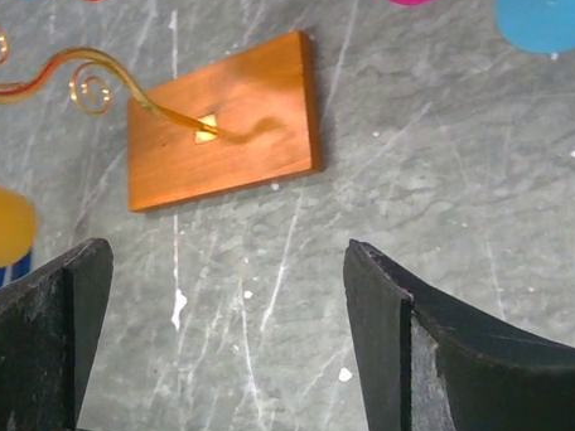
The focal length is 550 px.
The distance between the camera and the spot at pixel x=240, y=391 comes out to 46.5 cm.
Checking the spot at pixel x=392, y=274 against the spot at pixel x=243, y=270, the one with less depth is the spot at pixel x=392, y=274.
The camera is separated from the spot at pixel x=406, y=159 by 40.3 cm.
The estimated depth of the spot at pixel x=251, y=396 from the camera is 45.8 cm.
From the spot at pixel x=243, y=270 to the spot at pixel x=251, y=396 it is 10.3 cm.
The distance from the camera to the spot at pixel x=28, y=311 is 9.1 cm.
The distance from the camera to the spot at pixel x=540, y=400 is 5.2 cm.
